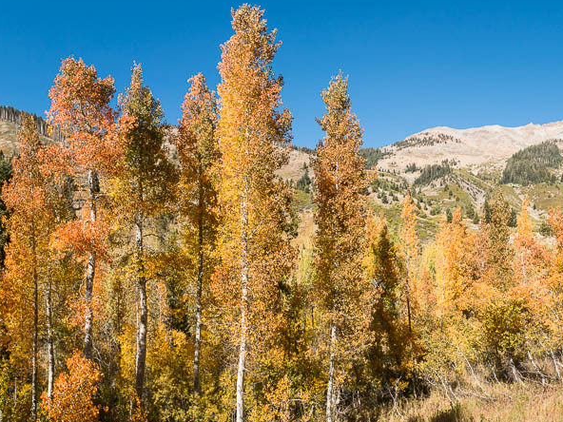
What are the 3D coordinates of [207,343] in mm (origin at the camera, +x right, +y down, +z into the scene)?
(-3276, 5560, 19226)

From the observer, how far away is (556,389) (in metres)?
16.3

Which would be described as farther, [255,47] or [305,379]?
[305,379]

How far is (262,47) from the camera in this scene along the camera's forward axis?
15703 millimetres

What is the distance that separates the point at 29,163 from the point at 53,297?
5054mm

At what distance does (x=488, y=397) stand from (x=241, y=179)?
11.2 m

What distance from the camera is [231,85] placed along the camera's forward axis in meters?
14.8

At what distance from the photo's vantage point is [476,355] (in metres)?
26.8

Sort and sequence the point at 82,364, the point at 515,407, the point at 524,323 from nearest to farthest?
the point at 82,364
the point at 515,407
the point at 524,323

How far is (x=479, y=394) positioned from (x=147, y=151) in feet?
47.7

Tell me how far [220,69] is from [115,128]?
3941 millimetres

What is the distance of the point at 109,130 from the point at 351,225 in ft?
33.9

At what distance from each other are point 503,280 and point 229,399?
26635 millimetres

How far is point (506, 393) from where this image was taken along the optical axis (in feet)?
57.7

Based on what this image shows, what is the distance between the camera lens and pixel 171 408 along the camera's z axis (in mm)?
18394

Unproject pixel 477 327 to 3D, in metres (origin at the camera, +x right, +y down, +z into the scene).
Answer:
(10.04, 6.31, 27.71)

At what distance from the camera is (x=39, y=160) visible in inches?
580

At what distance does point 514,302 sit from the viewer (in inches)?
1154

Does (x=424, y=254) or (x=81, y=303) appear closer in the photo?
(x=81, y=303)

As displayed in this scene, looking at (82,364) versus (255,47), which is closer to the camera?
(82,364)

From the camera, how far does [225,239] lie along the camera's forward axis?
1460 centimetres

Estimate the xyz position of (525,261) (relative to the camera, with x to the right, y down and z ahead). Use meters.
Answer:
(13.59, 3.02, 30.76)

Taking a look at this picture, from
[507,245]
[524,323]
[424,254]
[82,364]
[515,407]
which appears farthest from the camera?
[424,254]
